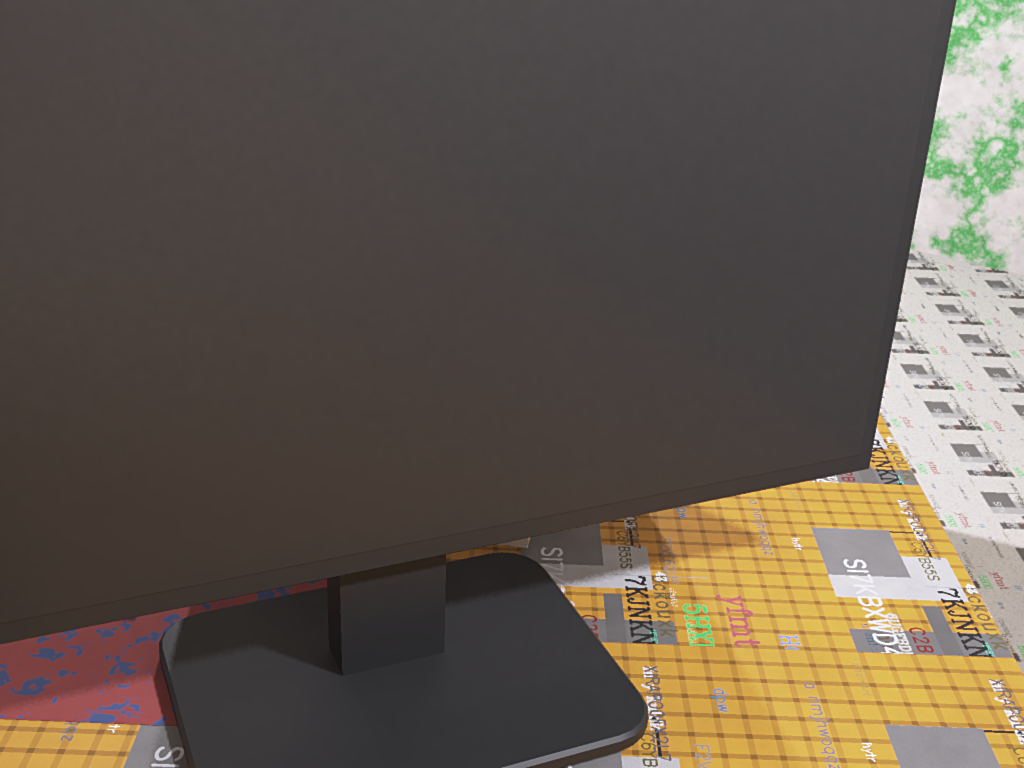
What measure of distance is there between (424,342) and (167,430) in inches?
4.61

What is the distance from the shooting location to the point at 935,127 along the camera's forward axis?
3698 millimetres

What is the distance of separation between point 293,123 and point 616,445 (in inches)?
9.24

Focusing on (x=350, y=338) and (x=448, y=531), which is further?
(x=448, y=531)

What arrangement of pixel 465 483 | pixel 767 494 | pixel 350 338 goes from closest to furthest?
pixel 350 338 < pixel 465 483 < pixel 767 494

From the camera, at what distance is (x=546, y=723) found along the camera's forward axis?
609mm

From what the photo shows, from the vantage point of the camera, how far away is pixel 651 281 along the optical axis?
0.60 metres

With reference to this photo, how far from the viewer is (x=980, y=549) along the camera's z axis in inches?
92.48

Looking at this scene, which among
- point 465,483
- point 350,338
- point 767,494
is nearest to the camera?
point 350,338

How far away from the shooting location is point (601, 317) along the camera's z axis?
1.946 feet

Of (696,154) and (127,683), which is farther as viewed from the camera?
(127,683)

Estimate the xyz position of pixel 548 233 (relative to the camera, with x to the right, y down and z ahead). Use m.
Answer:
(0.016, -0.067, 0.563)

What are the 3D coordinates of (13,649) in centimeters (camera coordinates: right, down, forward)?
(-26.2, 14.0, 66.0)

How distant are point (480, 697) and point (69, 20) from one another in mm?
365

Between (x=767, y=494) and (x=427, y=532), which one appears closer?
(x=427, y=532)

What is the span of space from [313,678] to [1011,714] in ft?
1.17

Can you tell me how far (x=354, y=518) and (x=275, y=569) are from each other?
43 millimetres

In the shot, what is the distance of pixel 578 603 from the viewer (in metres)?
0.72

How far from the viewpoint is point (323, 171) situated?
509 mm

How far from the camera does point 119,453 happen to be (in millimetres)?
525

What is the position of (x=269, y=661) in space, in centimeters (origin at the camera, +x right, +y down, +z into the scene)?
(-12.4, 14.2, 64.3)

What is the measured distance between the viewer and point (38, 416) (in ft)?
1.66

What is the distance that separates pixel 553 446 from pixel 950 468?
7.241 ft
